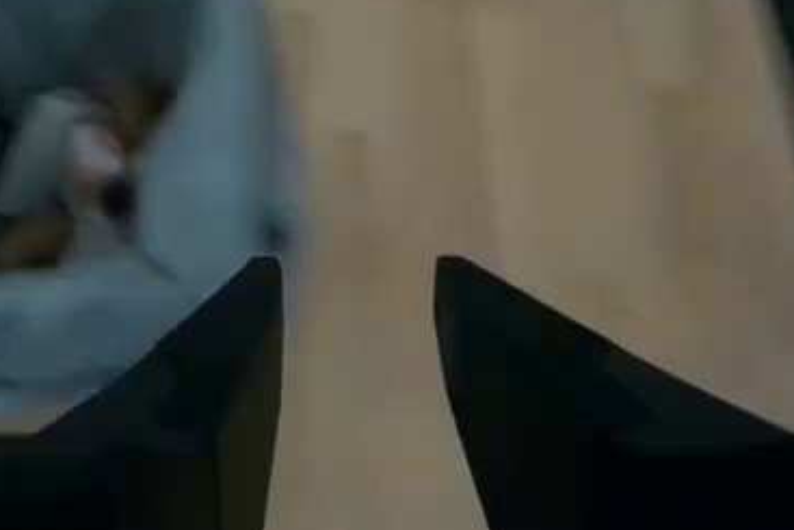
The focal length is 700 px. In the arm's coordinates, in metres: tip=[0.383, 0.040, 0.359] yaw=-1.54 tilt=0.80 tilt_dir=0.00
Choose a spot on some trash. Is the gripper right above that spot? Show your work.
Trash: at (74, 178)
Spot straight below the gripper: (300, 445)
Gap right in the image ≈ -0.118 m
Gap up in the image ≈ 0.117 m
Image right, in the arm's axes = (cos(yaw), sin(yaw)) = (cos(-1.54), sin(-1.54)) = (0.031, -1.000)
Image up, in the arm's axes = (-sin(yaw), cos(yaw)) = (1.000, 0.031)
Move = gap right × image right + gap up × image up = -0.118 × (0.031, -1.000) + 0.117 × (1.000, 0.031) = (0.113, 0.122) m
Goal = tip + move = (0.383, 0.040) + (0.113, 0.122) = (0.496, 0.162) m
Length of the move = √(0.113² + 0.122²) = 0.166 m
Lined up (within 0.02 m)? 0.166 ≥ 0.02, so no
